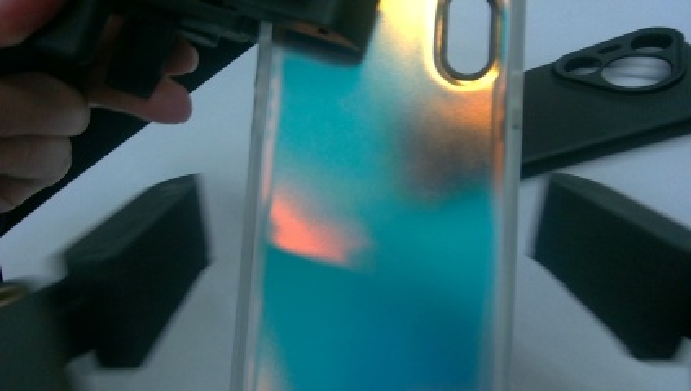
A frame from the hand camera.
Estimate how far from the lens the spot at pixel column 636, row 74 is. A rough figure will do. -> 19 centimeters.
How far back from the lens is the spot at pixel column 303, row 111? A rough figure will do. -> 10 centimeters.
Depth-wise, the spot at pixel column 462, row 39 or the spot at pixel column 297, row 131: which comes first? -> The spot at pixel column 297, row 131.
